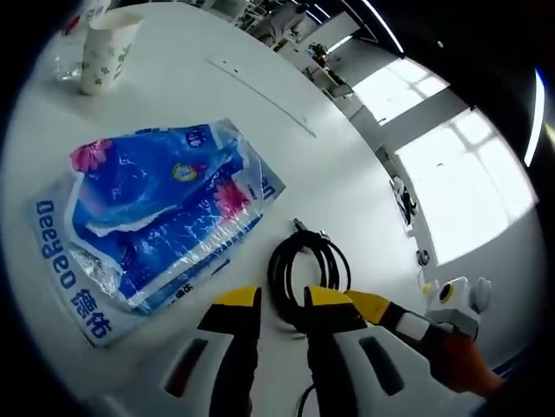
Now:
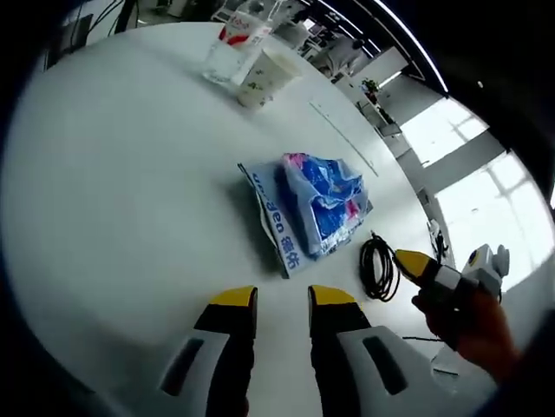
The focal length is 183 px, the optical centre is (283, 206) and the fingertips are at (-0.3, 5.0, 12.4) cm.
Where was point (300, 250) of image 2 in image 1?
[109, 307]
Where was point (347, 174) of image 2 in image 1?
[225, 140]
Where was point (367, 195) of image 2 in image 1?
[259, 170]
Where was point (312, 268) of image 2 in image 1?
[157, 322]
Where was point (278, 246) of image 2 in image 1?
[68, 309]
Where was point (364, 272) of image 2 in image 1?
[277, 291]
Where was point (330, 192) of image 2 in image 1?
[156, 190]
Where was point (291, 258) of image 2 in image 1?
[97, 321]
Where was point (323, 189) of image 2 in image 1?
[133, 194]
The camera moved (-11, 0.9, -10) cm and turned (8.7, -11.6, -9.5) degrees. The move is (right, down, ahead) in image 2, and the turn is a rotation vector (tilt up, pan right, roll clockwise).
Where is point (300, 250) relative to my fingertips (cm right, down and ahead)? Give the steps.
In image 1: (109, 307)
Lens distortion: too large to triangulate
Depth ≈ 16.7 cm
Right of the camera = (x - centre x) * depth / focal length = (300 - 283) * 16.7 / 183 = 1.6 cm
Down from the camera = (y - centre y) * depth / focal length = (250 - 206) * 16.7 / 183 = 4.0 cm
From the fingertips = (right, down, depth) - fingertips = (1.6, 4.0, 16.7) - (-0.3, 5.0, 12.4) = (1.9, -1.0, 4.3) cm
Would the fingertips close on that exact spot? no
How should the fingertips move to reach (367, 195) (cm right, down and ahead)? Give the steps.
In image 1: (259, 170)
Lens distortion: too large to triangulate
Depth ≈ 24.7 cm
Right of the camera ≈ 12.3 cm
Down from the camera ≈ -1.7 cm
From the fingertips = (right, down, depth) - fingertips = (12.3, -1.7, 24.7) - (-0.3, 5.0, 12.4) = (12.6, -6.7, 12.3) cm
Would the fingertips close on that exact spot? no
